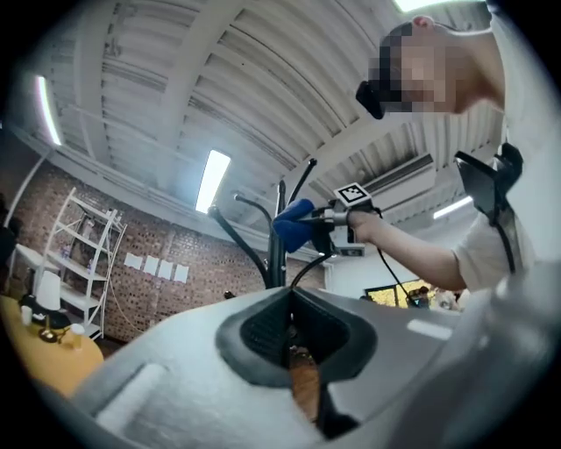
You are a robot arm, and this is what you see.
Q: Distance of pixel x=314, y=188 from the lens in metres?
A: About 1.98 meters.
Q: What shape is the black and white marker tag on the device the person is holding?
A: Square
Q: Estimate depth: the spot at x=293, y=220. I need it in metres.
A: About 0.29 meters.
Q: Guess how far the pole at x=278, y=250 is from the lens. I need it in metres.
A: About 0.31 meters.
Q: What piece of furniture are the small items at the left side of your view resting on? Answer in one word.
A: Table
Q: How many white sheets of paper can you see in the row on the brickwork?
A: There are four white sheets of paper.
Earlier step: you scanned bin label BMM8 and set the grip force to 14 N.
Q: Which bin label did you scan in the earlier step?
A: Bin label BMM8
